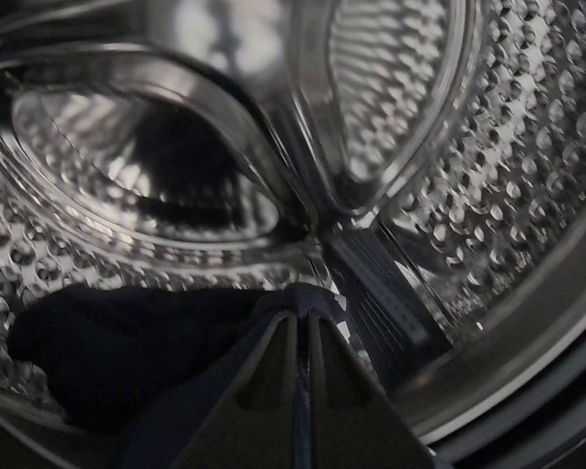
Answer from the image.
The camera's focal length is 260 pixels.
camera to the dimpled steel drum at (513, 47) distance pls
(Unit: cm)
12.9 centimetres
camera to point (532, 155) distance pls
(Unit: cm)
14.4 centimetres
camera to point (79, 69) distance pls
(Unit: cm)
13.4 centimetres
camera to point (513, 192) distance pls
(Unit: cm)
16.1 centimetres
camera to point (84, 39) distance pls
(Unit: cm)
11.8 centimetres
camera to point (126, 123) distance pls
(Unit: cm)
17.7 centimetres
